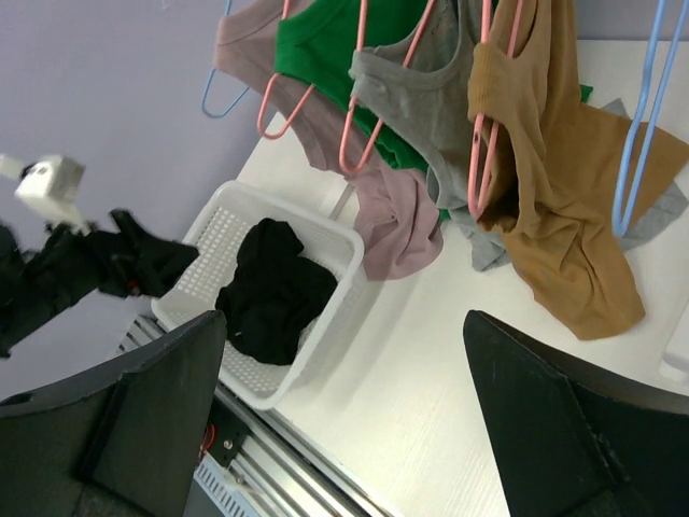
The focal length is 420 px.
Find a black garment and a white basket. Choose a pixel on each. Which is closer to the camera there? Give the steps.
Black garment: at (278, 290), depth: about 64.2 cm
White basket: at (238, 205), depth: about 75.2 cm
Comparison: 64.2 < 75.2
Closer: black garment
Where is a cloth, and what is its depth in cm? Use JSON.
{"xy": [549, 207], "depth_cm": 47.2}
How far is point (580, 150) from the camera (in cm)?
55.0
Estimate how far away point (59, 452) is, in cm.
6.4
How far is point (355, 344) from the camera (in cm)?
61.7
